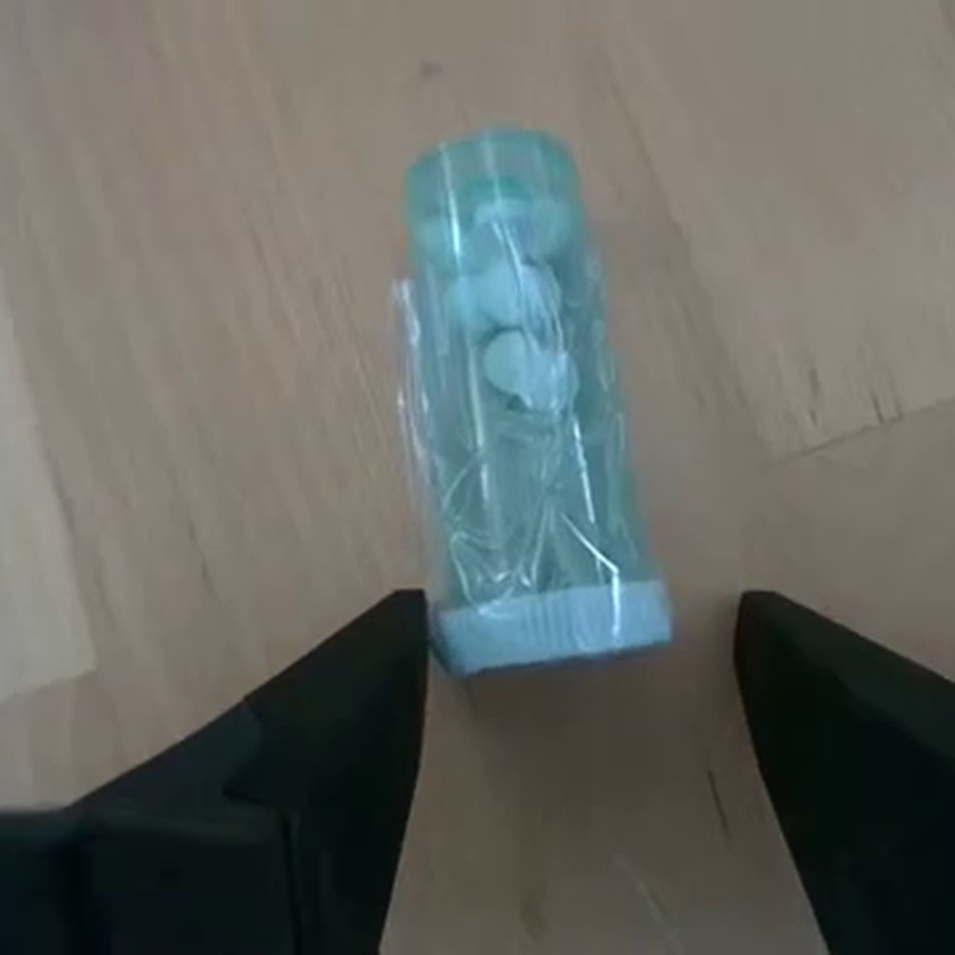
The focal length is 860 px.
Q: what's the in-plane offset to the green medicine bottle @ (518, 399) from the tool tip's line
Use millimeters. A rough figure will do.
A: left by 11 mm, up by 28 mm
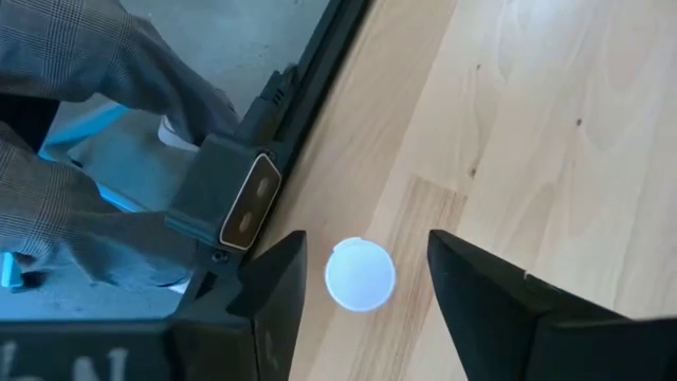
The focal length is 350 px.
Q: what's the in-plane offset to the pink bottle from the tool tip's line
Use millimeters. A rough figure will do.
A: left by 2 mm, down by 20 mm
